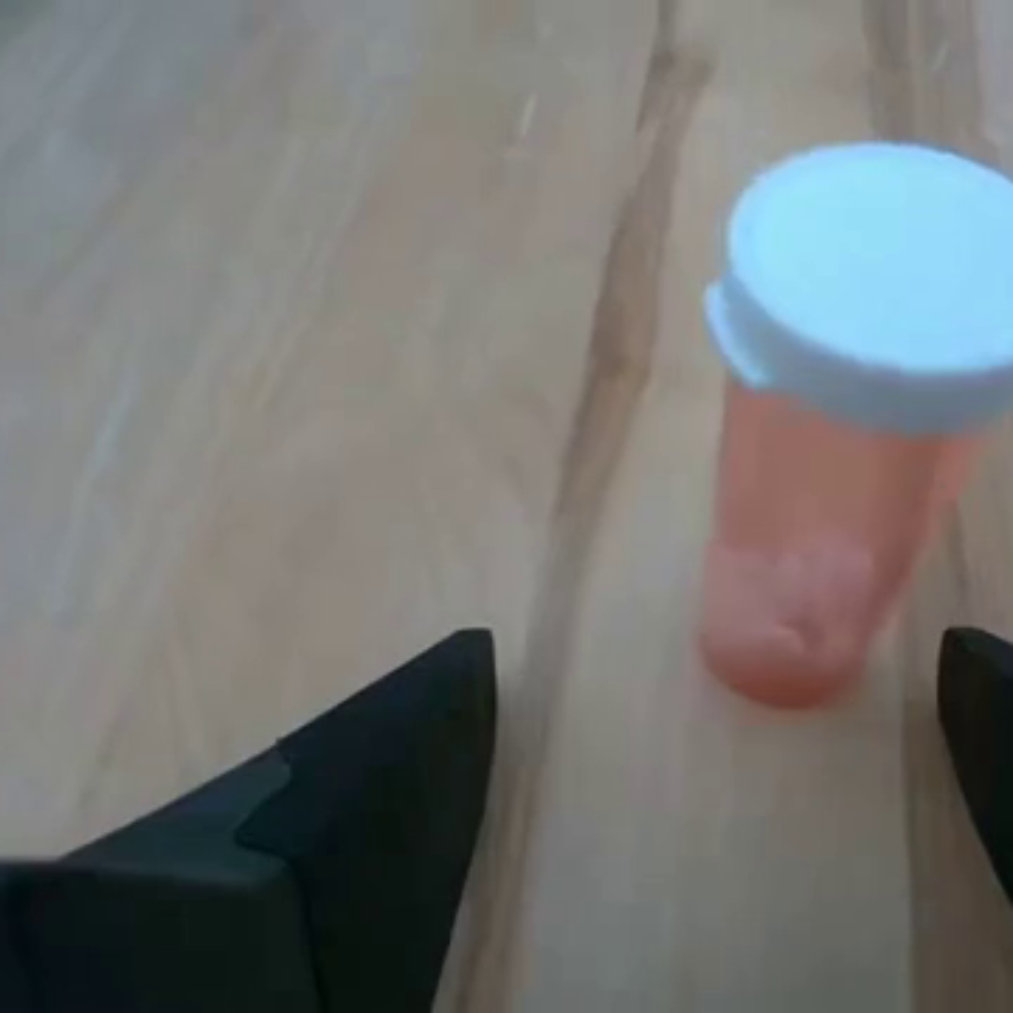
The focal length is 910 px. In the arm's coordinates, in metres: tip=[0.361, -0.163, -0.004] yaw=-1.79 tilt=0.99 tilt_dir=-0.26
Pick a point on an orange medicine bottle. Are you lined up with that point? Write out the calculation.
Orange medicine bottle: at (859, 423)
Spot straight below the gripper: (721, 673)
Error right in the image ≈ 0.003 m
Error up in the image ≈ -0.004 m
Image right, in the arm's axes = (cos(yaw), sin(yaw)) = (cos(-1.79), sin(-1.79)) = (-0.217, -0.976)
Image up, in the arm's axes = (-sin(yaw), cos(yaw)) = (0.976, -0.217)
Move = error right * image right + error up * image up = 0.003 * (-0.217, -0.976) + (-0.004) * (0.976, -0.217) = (-0.005, -0.002) m
New position = tip + move = (0.361, -0.163) + (-0.005, -0.002) = (0.356, -0.165) m
Length of the move = sqrt((-0.005)^2 + (-0.002)^2) = 0.005 m
Lined up (within 0.02 m)? 0.005 < 0.02, so yes
